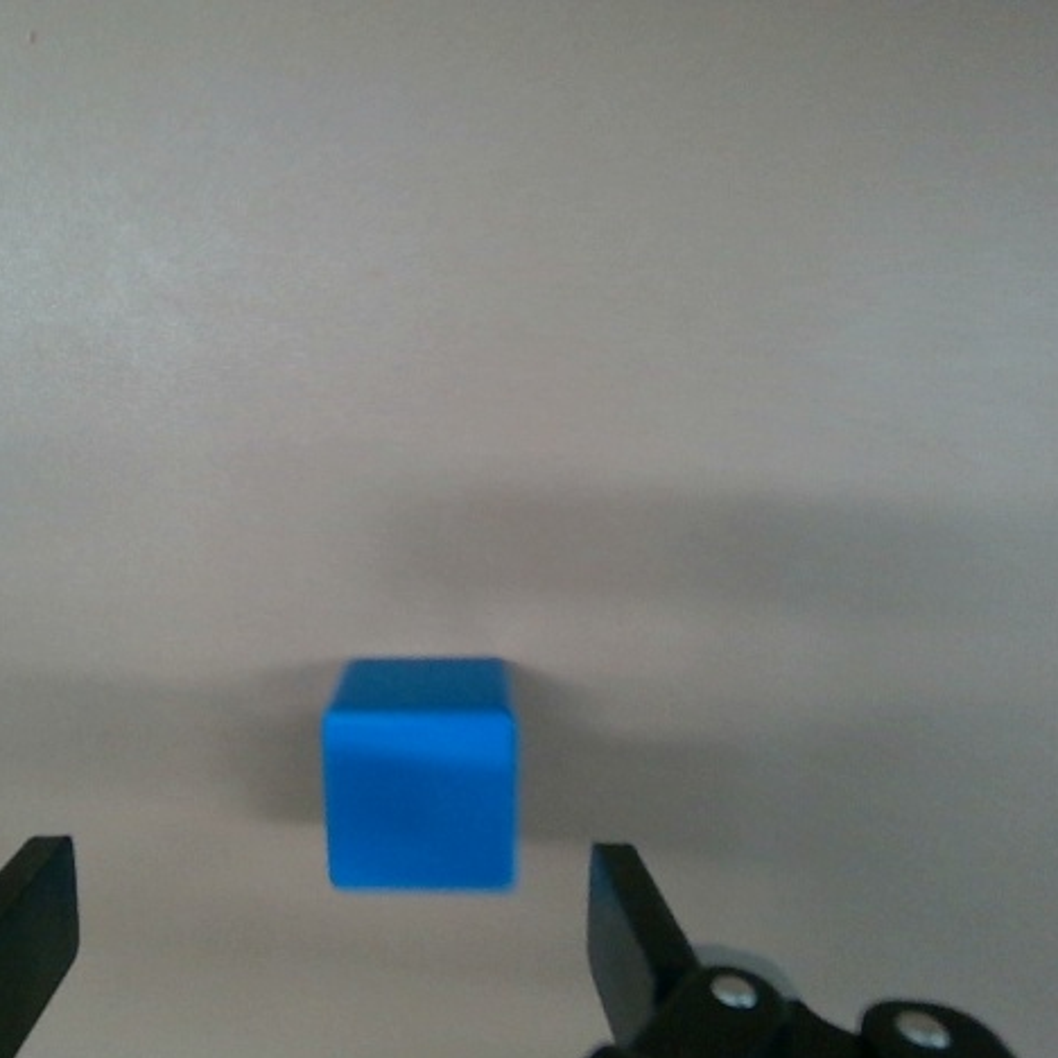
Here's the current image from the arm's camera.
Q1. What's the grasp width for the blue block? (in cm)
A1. Approximately 5.0 cm

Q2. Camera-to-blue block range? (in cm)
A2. Approximately 22.2 cm

